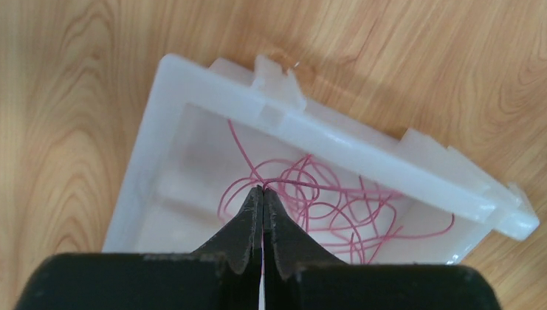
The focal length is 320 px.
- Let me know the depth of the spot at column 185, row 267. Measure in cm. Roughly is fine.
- 3cm
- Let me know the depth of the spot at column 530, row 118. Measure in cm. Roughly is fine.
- 18cm
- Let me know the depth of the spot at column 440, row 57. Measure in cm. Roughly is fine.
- 17cm
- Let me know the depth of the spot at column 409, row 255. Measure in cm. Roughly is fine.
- 19cm
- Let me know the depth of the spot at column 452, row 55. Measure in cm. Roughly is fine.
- 17cm
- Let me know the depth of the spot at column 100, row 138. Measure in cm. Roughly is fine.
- 18cm
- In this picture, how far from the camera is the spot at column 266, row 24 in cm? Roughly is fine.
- 16cm
